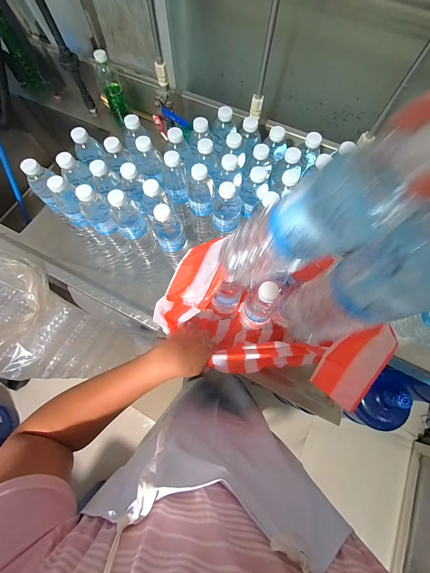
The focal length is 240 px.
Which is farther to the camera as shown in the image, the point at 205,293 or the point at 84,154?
the point at 84,154

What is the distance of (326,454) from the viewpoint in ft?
5.042

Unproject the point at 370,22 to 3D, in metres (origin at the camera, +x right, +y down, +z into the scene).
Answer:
(0.386, -0.658, 0.585)

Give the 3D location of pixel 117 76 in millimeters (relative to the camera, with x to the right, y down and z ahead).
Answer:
(-284, -613, 687)

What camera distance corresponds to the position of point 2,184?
114.6cm

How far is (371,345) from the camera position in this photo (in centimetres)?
32.7

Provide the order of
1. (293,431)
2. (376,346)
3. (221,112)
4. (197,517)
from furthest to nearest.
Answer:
(293,431)
(221,112)
(376,346)
(197,517)

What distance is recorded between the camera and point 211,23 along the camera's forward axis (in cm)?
59.2

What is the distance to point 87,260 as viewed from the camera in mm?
603

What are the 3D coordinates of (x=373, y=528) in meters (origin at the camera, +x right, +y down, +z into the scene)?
(0.806, 1.233, 1.201)

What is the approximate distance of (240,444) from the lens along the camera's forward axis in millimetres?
312

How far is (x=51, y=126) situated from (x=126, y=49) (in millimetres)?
413

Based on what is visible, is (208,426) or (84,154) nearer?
(208,426)

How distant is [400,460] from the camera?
4.048ft

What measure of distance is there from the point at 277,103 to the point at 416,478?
174.6cm

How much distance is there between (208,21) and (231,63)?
0.099 metres

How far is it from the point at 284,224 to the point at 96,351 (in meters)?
0.922

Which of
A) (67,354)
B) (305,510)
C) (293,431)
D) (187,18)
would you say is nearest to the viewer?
(305,510)

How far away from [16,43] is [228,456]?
128.6cm

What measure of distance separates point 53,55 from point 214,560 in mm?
1263

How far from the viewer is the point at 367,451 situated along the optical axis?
1.365 m

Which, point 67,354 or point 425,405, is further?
point 425,405

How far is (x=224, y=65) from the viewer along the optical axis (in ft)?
2.098
